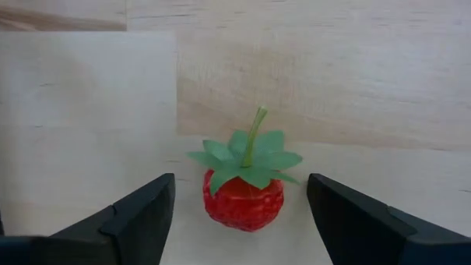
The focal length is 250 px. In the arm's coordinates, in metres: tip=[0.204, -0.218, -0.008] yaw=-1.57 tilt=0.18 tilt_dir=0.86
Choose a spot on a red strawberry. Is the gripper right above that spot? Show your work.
Red strawberry: at (244, 200)
Where the gripper would land: (247, 186)
Offset right in the image ~ 0.000 m
Offset up in the image ~ 0.005 m (measured in the arm's xy plane; from this camera angle, the point appears below the landing spot)
Image right, in the arm's axes = (cos(yaw), sin(yaw)) = (cos(-1.57), sin(-1.57)) = (0.001, -1.000)
Image up, in the arm's axes = (-sin(yaw), cos(yaw)) = (1.000, 0.001)
Move = offset right * image right + offset up * image up = 0.000 * (0.001, -1.000) + 0.005 * (1.000, 0.001) = (0.005, 0.000) m
New position = tip + move = (0.204, -0.218) + (0.005, 0.000) = (0.209, -0.218) m
Distance to move = sqrt(0.005**2 + 0.000**2) = 0.005 m
Lined up (within 0.02 m)? 0.005 < 0.02, so yes
